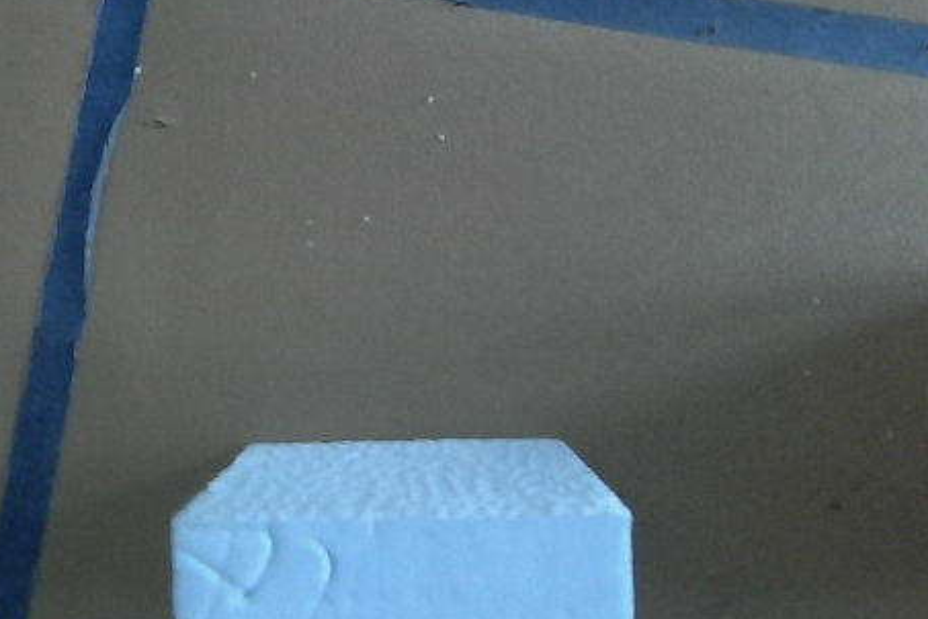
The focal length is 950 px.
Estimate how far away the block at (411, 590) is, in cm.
12.1
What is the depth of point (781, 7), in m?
0.181
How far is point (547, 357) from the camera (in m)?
0.180
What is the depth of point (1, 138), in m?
0.189
